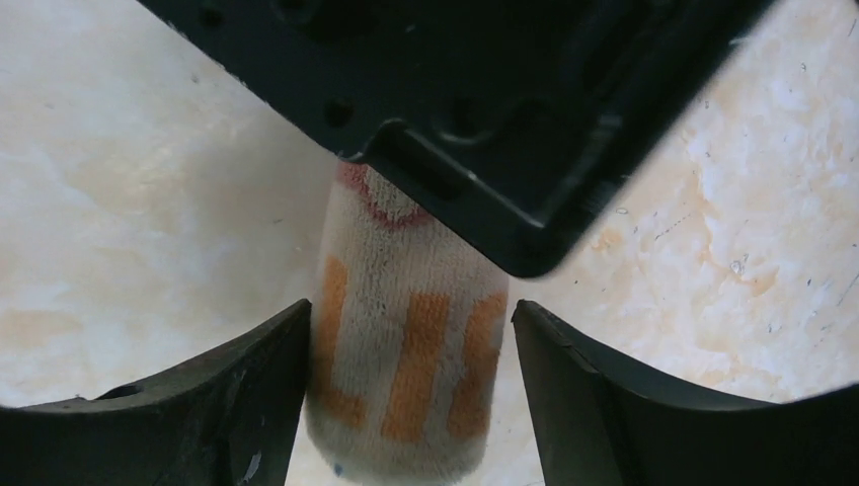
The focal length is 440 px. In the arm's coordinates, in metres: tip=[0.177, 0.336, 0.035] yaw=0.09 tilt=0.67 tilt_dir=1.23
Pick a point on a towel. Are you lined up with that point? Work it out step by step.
Towel: at (409, 299)
Where the gripper would land if lowered vertically: (418, 306)
Error right in the image ≈ -0.012 m
Error up in the image ≈ 0.017 m
Image right, in the arm's axes = (cos(yaw), sin(yaw)) = (cos(0.09), sin(0.09)) = (0.996, 0.090)
Image up, in the arm's axes = (-sin(yaw), cos(yaw)) = (-0.090, 0.996)
Move = error right * image right + error up * image up = -0.012 * (0.996, 0.090) + 0.017 * (-0.090, 0.996) = (-0.013, 0.016) m
Goal = tip + move = (0.177, 0.336) + (-0.013, 0.016) = (0.164, 0.352) m
Length of the move = sqrt((-0.013)^2 + 0.016^2) = 0.021 m
Lined up (within 0.02 m)? 0.021 >= 0.02, so no
